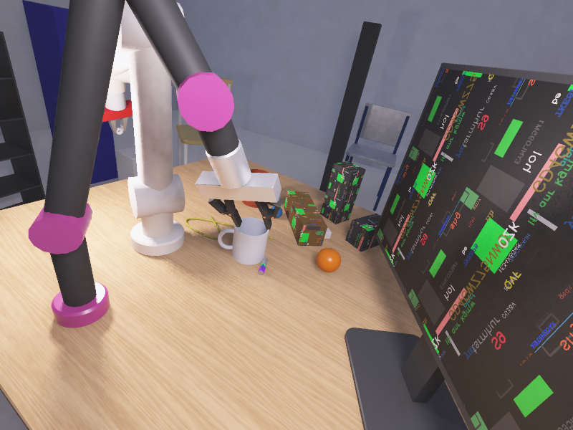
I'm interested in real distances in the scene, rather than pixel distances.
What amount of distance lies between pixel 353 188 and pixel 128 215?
25.87 inches

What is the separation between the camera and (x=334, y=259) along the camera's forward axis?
0.700 meters

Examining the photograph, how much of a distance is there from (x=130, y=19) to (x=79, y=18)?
0.172 meters

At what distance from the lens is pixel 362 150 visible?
2.716 metres

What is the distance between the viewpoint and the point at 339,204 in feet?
3.026

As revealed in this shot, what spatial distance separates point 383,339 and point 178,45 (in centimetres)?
58.6

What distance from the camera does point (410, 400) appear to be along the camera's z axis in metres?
0.473

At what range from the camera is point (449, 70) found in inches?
19.36

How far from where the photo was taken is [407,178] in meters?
0.579

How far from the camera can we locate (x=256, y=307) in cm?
59.2

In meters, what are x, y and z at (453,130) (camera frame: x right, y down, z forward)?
(0.263, -0.132, 0.455)

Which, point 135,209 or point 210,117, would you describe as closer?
point 210,117

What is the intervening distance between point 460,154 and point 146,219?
61.8 cm

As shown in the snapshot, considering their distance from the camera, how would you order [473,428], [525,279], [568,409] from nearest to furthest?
[568,409]
[525,279]
[473,428]

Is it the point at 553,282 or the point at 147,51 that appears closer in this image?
the point at 553,282

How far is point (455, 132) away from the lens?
17.76 inches

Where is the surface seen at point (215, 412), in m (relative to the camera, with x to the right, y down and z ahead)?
(-0.101, 0.283, 0.415)

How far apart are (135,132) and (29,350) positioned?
0.398 m

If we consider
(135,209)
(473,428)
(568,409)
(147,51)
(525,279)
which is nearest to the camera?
(568,409)

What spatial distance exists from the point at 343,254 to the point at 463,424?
0.437m

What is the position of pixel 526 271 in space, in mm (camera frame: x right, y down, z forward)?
(249, 59, 301)

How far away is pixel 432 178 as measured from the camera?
0.494 m
